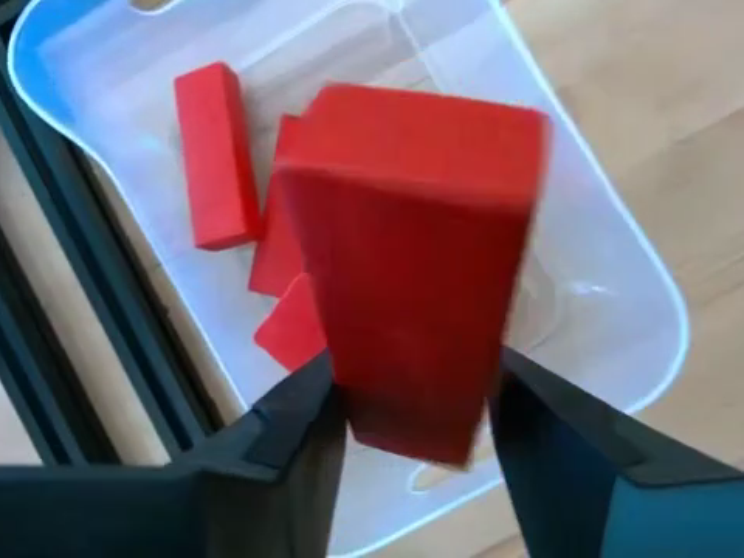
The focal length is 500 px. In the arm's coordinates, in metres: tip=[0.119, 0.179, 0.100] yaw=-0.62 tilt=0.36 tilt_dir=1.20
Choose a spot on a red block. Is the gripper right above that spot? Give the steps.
Red block: at (414, 279)
Spot straight below the gripper: (424, 371)
Error right in the image ≈ 0.000 m
Error up in the image ≈ 0.019 m
Image right, in the arm's axes = (cos(yaw), sin(yaw)) = (cos(-0.62), sin(-0.62)) = (0.814, -0.581)
Image up, in the arm's axes = (-sin(yaw), cos(yaw)) = (0.581, 0.814)
Move = error right · image right + error up · image up = 0.000 · (0.814, -0.581) + 0.019 · (0.581, 0.814) = (0.011, 0.015) m
Target = tip + move = (0.119, 0.179) + (0.011, 0.015) = (0.130, 0.194) m
Distance to move = √(0.011² + 0.015²) = 0.019 m
Lined up (within 0.02 m)? 0.019 < 0.02, so yes
